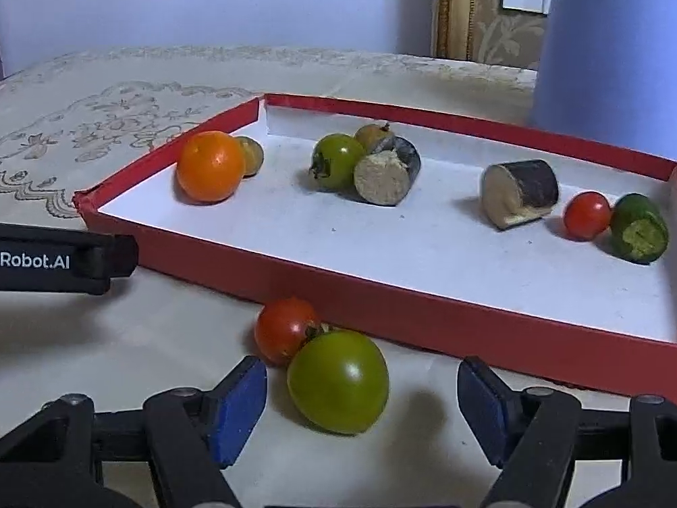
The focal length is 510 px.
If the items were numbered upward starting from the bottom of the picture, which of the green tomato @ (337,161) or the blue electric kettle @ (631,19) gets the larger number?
The blue electric kettle
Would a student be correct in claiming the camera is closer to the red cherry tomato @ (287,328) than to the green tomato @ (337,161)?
Yes
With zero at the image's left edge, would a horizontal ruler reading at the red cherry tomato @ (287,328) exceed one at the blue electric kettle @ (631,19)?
No
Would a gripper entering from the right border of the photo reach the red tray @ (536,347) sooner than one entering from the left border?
Yes
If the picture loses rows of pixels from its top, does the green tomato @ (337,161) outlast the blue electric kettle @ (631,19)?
Yes
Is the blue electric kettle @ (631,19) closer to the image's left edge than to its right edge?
No
